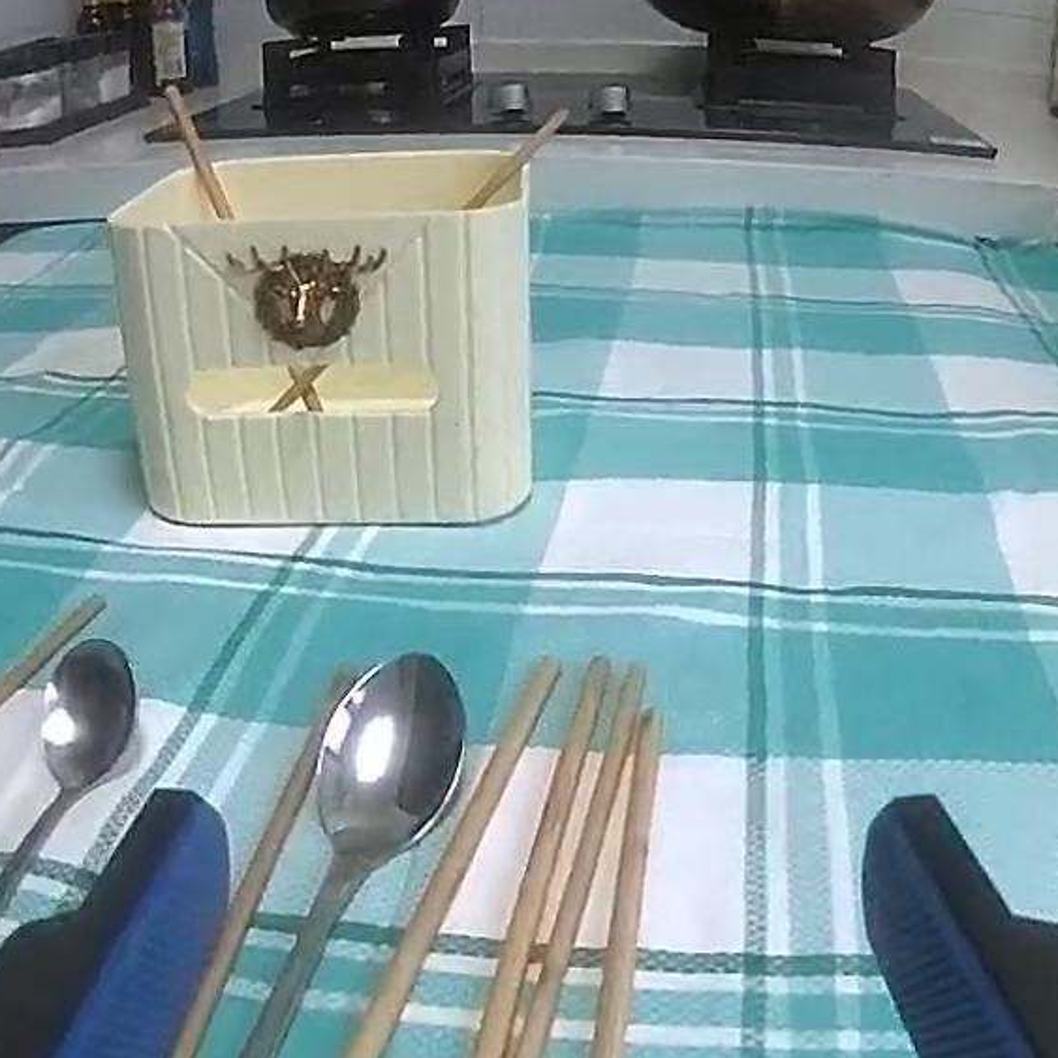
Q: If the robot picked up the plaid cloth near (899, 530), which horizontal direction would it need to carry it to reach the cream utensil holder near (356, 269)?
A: left
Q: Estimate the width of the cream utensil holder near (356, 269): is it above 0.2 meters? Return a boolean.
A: false
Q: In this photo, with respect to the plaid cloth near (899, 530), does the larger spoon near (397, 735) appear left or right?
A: left
